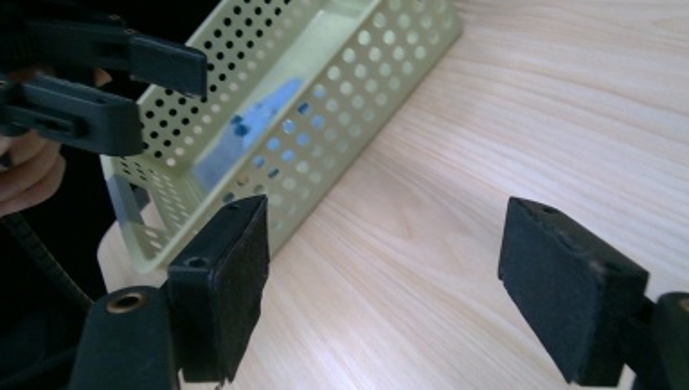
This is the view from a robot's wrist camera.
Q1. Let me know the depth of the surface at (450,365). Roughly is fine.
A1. 8 in

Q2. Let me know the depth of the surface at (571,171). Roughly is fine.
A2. 8 in

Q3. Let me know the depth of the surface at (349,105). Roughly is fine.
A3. 11 in

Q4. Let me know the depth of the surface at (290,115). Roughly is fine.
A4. 10 in

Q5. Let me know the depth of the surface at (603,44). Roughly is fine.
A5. 9 in

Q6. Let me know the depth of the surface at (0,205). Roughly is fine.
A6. 8 in

